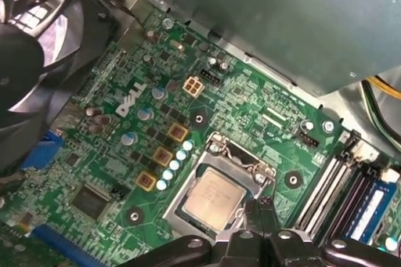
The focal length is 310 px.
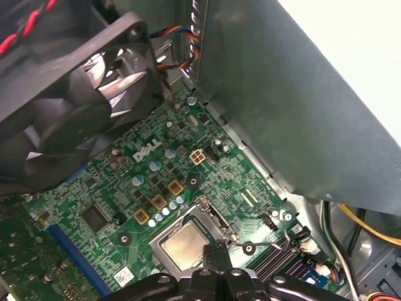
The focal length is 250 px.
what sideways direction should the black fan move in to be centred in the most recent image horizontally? right
